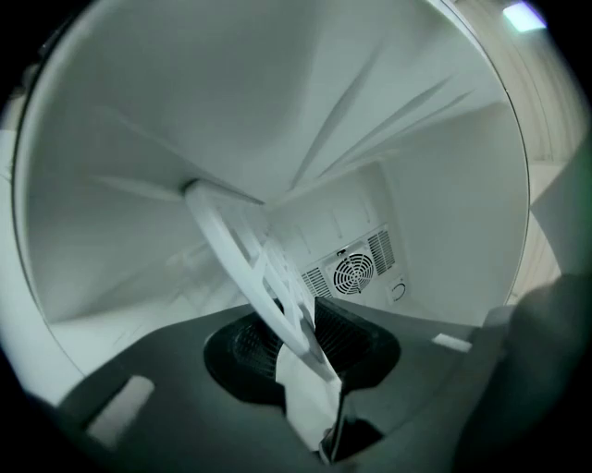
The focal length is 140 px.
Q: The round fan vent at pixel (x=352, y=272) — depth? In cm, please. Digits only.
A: 24.0
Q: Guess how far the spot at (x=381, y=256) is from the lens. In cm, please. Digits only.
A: 24.6
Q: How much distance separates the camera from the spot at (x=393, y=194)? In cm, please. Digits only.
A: 22.1
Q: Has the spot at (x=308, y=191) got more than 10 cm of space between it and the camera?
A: yep
